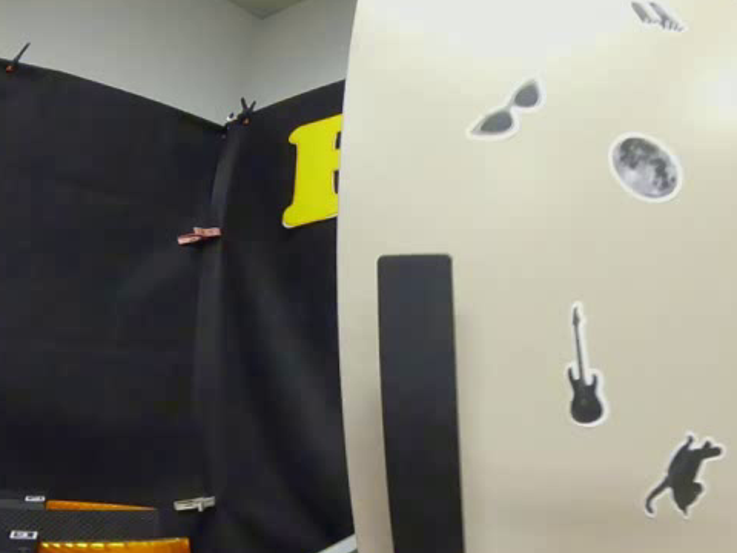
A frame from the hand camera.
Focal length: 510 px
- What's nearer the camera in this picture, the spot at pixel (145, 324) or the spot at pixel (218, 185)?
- The spot at pixel (145, 324).
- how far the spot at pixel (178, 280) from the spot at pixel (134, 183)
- 0.32 metres.
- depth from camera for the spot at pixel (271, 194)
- 1.25 metres.
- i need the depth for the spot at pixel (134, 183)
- 1.19 metres.
